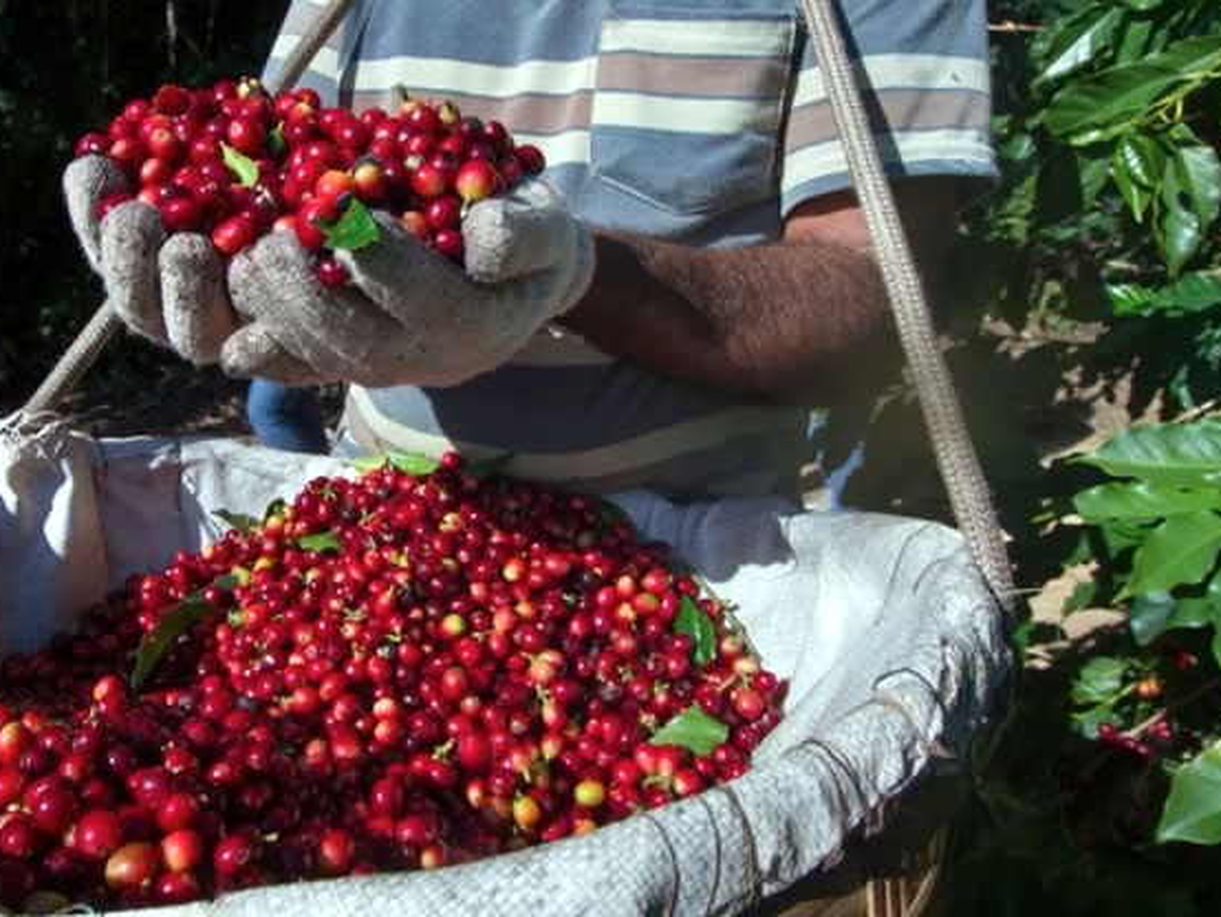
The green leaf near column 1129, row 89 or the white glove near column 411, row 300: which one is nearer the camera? the white glove
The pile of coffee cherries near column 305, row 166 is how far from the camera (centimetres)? 97.6 centimetres
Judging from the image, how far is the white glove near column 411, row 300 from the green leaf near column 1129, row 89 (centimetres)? 44.2 centimetres
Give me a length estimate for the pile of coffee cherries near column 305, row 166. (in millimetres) 208 millimetres
